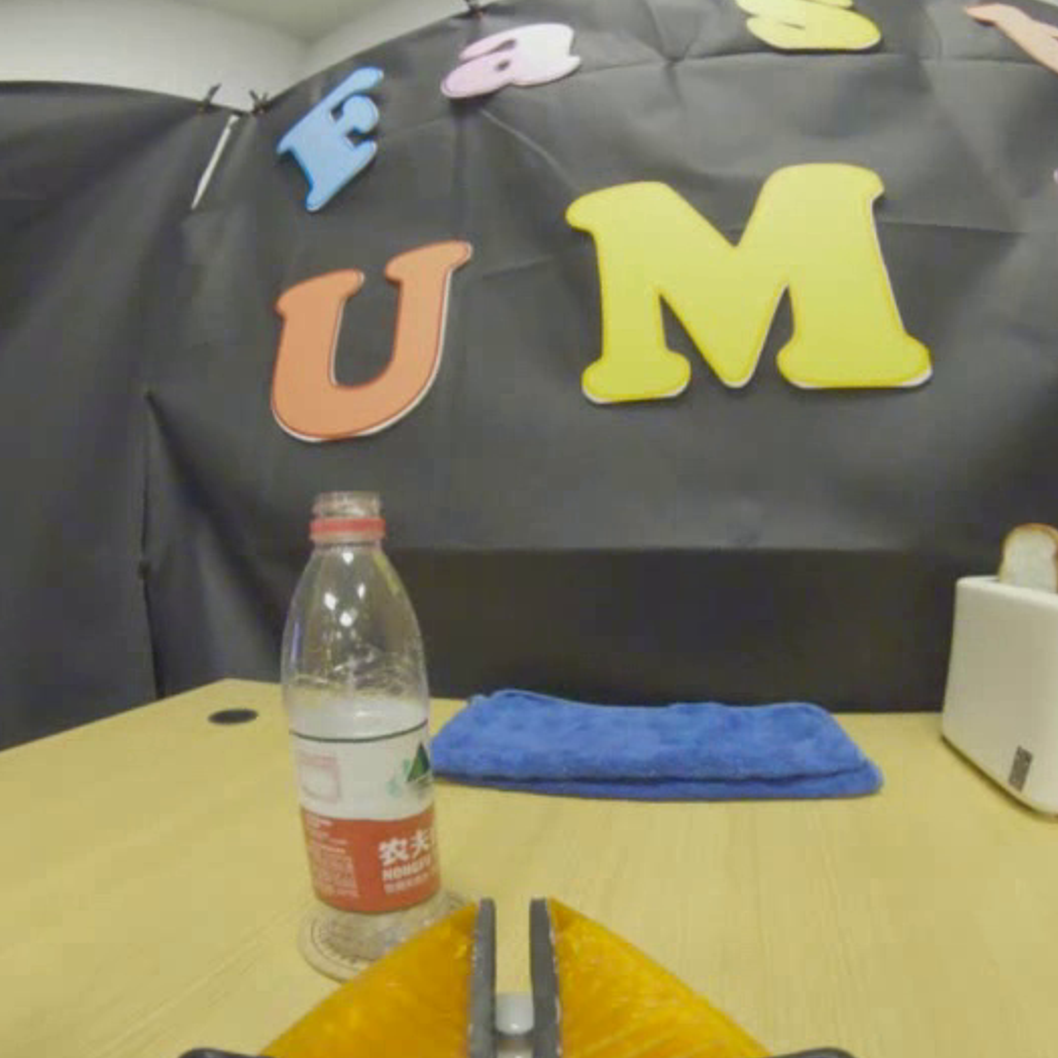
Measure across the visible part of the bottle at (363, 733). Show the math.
Real size ≈ 5.2 cm
Endpoints: (292, 739), (427, 729)
Apparent size = √((427 − 292)² + (739 − 729)²) = 135 px
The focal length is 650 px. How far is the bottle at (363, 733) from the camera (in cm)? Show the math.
Depth = focal length × real size / apparent size = 650 × 5.2 / 135 = 25.0 cm
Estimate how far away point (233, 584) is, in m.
0.882
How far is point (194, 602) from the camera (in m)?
0.898
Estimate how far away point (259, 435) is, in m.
0.834
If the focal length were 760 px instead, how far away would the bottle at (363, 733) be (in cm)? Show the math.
Depth = focal length × real size / apparent size = 760 × 5.2 / 135 = 29.3 cm
